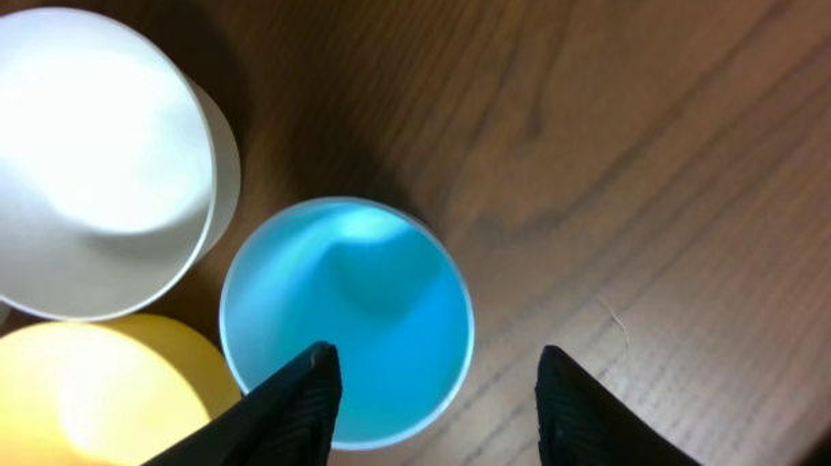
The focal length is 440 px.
Report the horizontal and vertical correction that brings the gripper in line with the yellow bowl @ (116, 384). Report lengths in meters.

left: 0.162 m, then down: 0.099 m

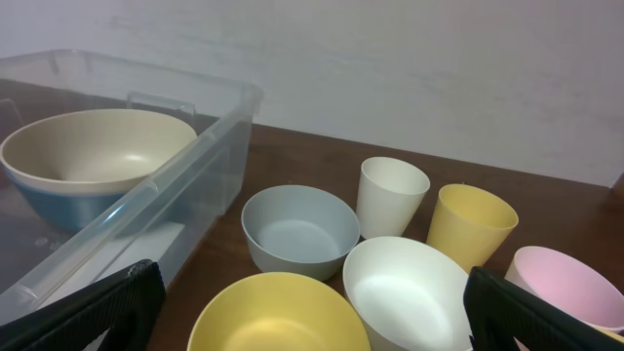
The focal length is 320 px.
Report the horizontal and vertical correction that brings the gripper in line with the yellow bowl @ (278, 312). Report lengths in meters.

left: 0.026 m, then down: 0.142 m

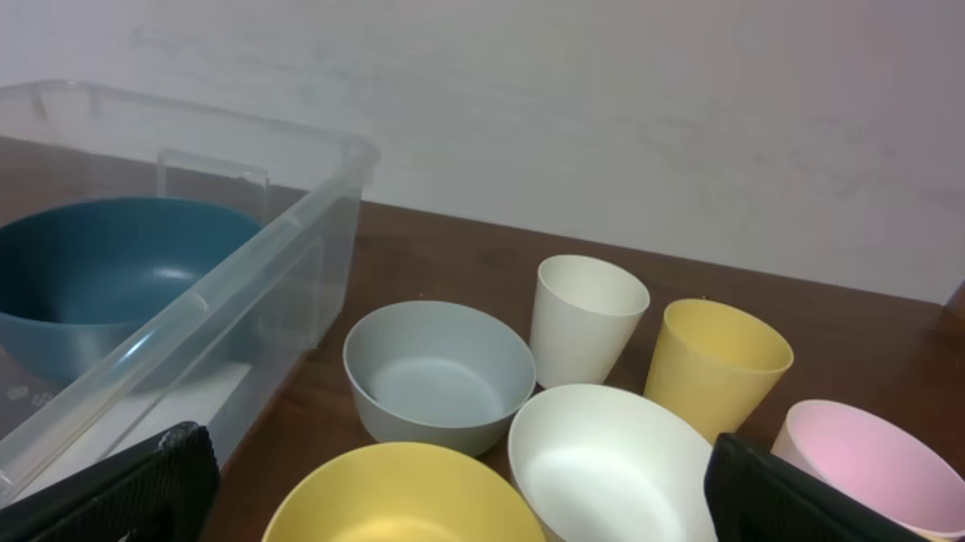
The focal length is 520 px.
Report the horizontal and vertical correction that brings the gripper in line with the yellow bowl @ (403, 507). Report lengths in meters.

left: 0.026 m, then down: 0.143 m

